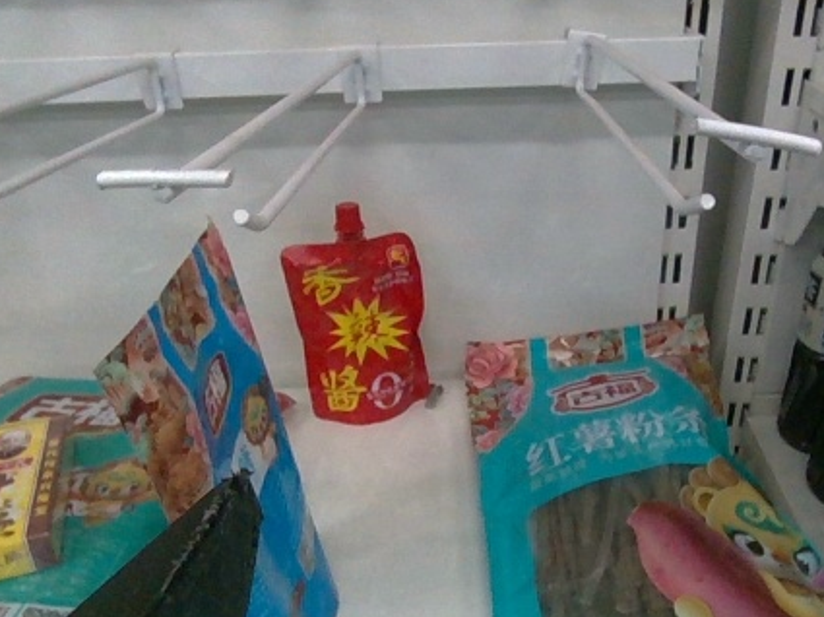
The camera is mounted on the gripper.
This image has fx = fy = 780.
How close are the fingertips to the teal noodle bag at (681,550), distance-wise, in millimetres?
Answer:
Around 353 mm, I'd say.
